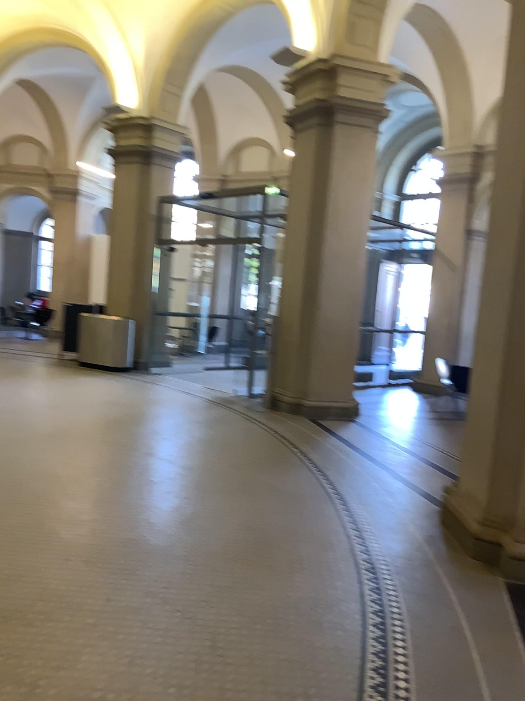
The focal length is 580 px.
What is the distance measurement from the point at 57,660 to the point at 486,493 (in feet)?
8.85

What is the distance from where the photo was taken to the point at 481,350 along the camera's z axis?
374 centimetres

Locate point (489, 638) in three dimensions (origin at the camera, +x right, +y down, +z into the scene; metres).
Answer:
(1.10, 1.42, 2.80)

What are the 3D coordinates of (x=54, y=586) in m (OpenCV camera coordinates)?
(-1.04, 1.22, 2.93)

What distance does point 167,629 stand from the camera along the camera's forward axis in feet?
8.65

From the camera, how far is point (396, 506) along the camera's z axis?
4.45 metres

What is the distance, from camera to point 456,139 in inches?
166

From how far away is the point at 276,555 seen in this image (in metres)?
3.47

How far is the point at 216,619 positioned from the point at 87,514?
145 centimetres

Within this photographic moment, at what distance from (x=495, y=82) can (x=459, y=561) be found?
3.18 m

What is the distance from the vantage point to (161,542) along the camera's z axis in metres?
3.54

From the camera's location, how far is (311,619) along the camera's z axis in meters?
2.82

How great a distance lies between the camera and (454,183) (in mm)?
4293

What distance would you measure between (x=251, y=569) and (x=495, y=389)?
6.03ft

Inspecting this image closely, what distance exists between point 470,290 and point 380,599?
2171 millimetres

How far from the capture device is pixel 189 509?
410 cm

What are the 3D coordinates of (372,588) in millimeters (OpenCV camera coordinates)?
(605, 1346, 3184)
